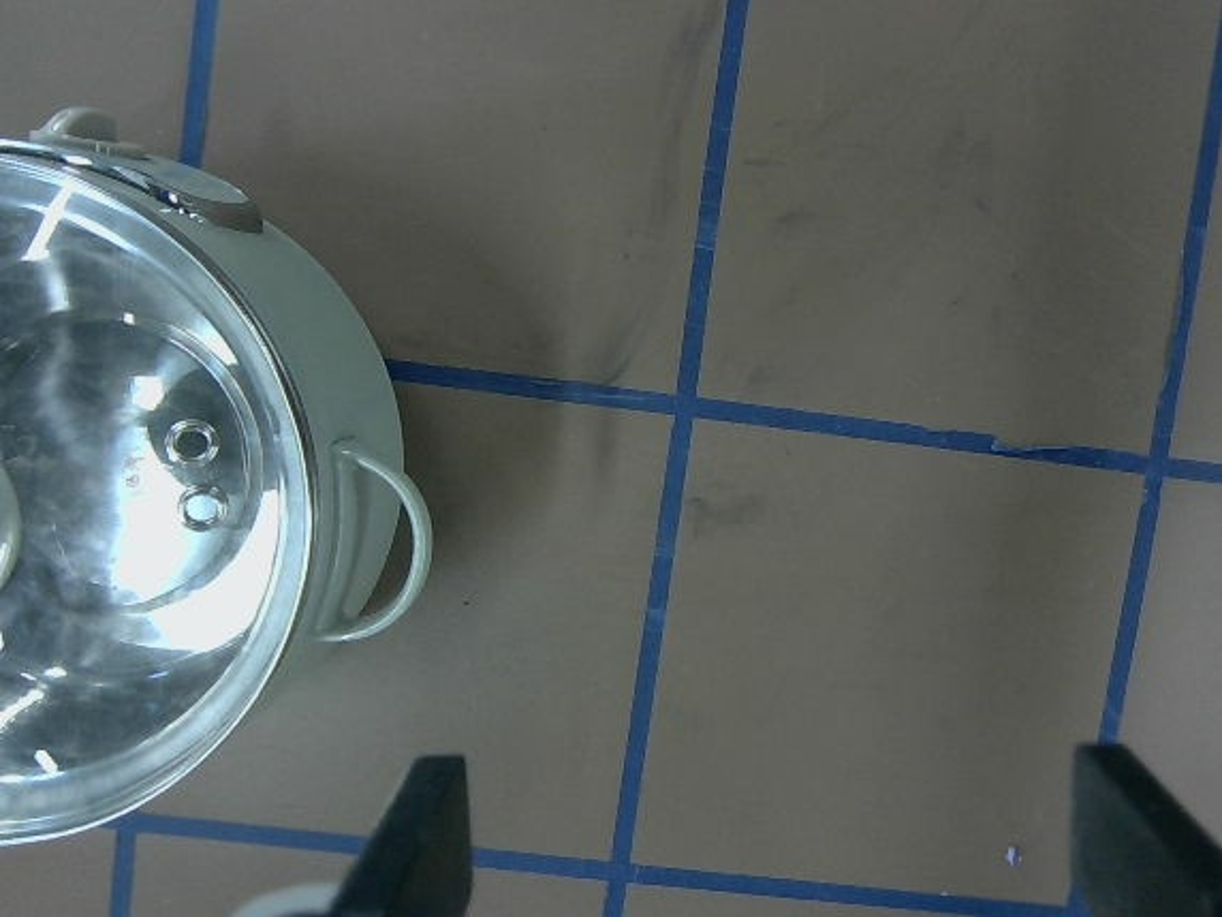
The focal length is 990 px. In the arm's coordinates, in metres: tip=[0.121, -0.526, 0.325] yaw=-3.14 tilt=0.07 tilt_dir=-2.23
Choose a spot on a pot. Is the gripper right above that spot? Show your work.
Pot: at (206, 488)
Going straight down, the gripper lands at: (687, 499)
Gap right in the picture: about -0.196 m
Gap up in the picture: about 0.019 m
Picture right, in the arm's axes = (cos(yaw), sin(yaw)) = (cos(-3.14), sin(-3.14)) = (-1.000, -0.002)
Picture up, in the arm's axes = (-sin(yaw), cos(yaw)) = (0.002, -1.000)
Move = gap right * picture right + gap up * picture up = -0.196 * (-1.000, -0.002) + 0.019 * (0.002, -1.000) = (0.196, -0.019) m
Target = tip + move = (0.121, -0.526) + (0.196, -0.019) = (0.317, -0.545) m
Length of the move = sqrt(0.196^2 + (-0.019)^2) = 0.197 m
Lined up (within 0.02 m)? 0.197 >= 0.02, so no
